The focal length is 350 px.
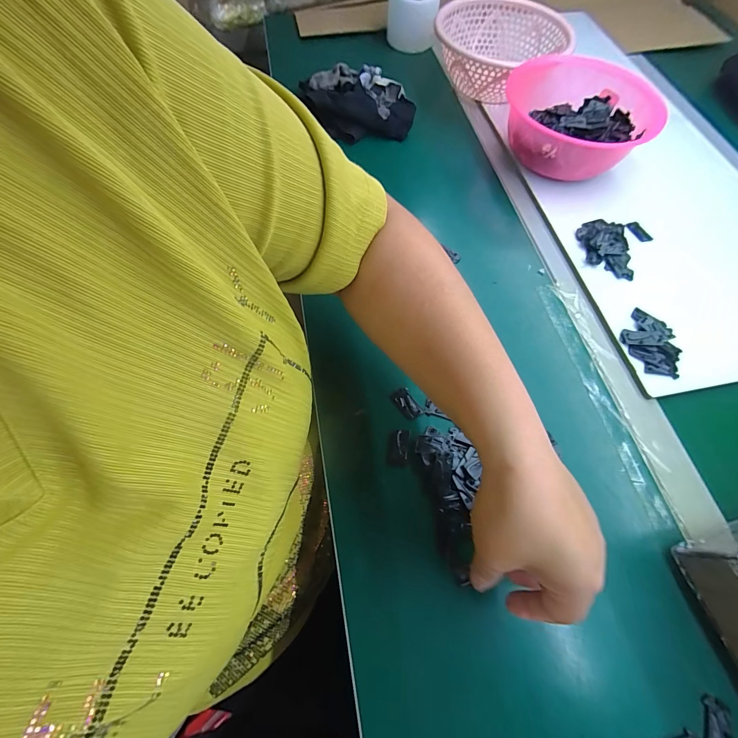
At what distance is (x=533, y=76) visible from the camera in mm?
486

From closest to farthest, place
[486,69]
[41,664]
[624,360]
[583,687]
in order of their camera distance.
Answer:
[41,664] → [583,687] → [624,360] → [486,69]

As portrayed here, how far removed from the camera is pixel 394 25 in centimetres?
61.0

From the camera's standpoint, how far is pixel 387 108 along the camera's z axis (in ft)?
1.669

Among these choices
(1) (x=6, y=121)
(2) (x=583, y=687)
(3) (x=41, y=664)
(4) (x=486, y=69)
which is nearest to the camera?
(1) (x=6, y=121)

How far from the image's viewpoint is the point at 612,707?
25.7 cm

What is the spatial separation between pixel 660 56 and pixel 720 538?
81.7 cm

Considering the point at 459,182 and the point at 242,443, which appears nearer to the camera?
the point at 242,443

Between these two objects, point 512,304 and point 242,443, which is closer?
point 242,443

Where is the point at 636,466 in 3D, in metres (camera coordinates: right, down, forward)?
(0.253, 0.092, 0.329)

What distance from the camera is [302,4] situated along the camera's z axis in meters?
0.683

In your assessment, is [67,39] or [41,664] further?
[41,664]

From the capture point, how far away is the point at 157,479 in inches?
6.53

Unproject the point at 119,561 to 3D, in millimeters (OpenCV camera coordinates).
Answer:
(-116, 89, 162)

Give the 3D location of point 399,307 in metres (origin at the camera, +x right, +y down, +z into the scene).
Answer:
(0.022, -0.044, 0.247)

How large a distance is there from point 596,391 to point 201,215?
380mm

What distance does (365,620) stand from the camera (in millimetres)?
287

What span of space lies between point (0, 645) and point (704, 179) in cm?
79.9

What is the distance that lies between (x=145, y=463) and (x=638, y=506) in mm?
389

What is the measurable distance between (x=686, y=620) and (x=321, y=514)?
1.036ft

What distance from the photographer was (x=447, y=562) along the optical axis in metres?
0.296

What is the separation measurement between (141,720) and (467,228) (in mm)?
523

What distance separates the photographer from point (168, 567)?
174 mm
